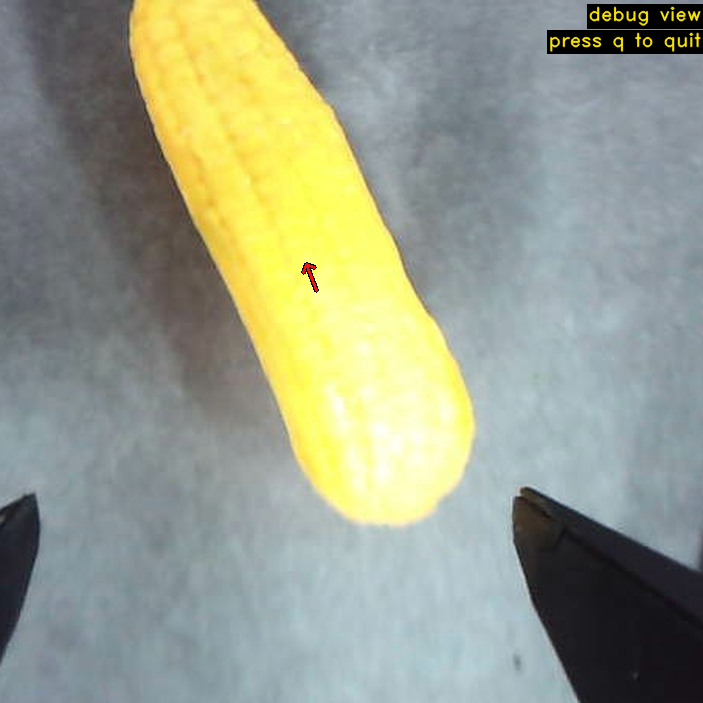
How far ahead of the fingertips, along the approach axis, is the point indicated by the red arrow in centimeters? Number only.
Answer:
3.7
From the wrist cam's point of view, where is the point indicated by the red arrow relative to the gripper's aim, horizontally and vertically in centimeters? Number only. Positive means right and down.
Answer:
(0.6, -4.0)
